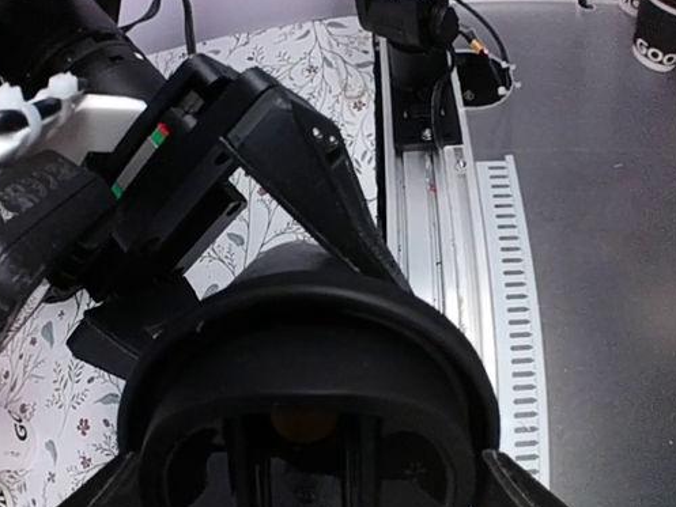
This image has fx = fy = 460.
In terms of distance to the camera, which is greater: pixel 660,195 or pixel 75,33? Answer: Pixel 660,195, it's more distant.
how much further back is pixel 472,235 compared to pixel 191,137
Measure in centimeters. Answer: Something like 27.4 cm.
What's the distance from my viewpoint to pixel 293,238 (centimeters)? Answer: 43.4 cm from the camera.
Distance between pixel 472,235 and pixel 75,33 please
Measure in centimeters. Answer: About 34.5 cm.
